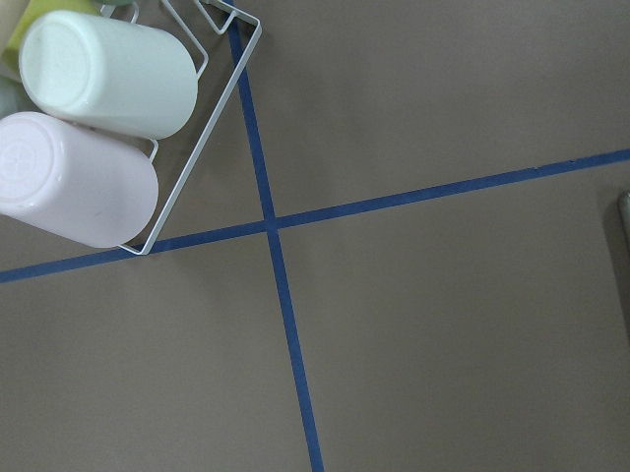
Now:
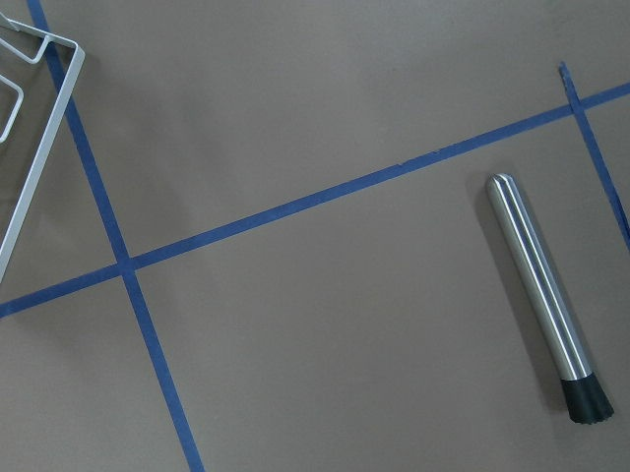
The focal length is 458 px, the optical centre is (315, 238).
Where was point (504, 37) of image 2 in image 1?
out of view
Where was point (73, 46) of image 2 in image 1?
[254, 22]
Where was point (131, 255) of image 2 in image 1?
[277, 215]
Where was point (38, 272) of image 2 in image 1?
[197, 218]
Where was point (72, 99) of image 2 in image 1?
[245, 70]
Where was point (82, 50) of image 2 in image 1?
[261, 27]
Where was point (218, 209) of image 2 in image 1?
[358, 186]
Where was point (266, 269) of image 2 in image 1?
[394, 247]
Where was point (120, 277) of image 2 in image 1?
[265, 233]
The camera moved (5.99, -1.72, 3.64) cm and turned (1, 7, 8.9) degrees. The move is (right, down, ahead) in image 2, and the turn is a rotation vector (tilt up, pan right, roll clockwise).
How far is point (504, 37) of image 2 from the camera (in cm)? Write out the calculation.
In image 1: out of view, so can't triangulate
Depth ≈ 39.8 cm
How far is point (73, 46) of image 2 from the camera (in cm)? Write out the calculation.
In image 1: (254, 22)
Lens distortion: small
Without the rotation = (254, 22) rotated by (-1, -7, -8.9) degrees = (164, 42)
Disparity in x = 164 - 73 = 91 px
Pixels from centre = 164 - 315 = -151 px
Depth = (focal length * move right - pixels from centre * move ahead) / disparity = (458 * 5.99 - (-151) * 3.64) / 91 = (2743.42 - (-549.64)) / 91 = 3293.06 / 91 = 36.2 cm
